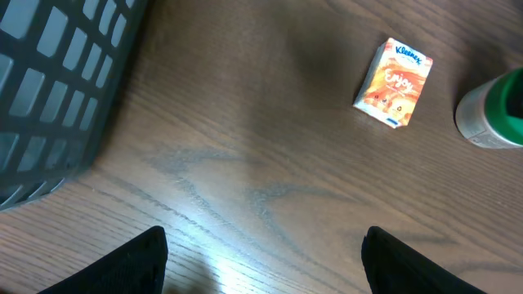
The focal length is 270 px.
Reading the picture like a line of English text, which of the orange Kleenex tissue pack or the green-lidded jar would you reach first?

The orange Kleenex tissue pack.

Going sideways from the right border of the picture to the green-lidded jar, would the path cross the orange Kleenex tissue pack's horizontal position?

No.

